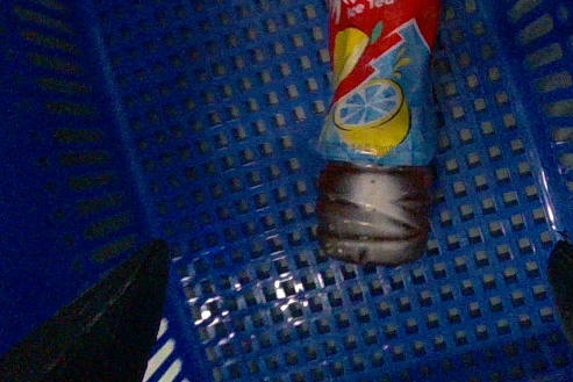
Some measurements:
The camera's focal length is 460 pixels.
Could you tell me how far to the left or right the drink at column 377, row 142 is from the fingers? Something like 23mm to the right.
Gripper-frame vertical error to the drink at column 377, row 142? Move the gripper 44mm down.
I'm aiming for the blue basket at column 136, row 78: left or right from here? left
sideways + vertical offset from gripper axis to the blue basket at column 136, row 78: Move 133mm to the left and 44mm down.
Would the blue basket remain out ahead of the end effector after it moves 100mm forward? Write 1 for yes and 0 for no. 1
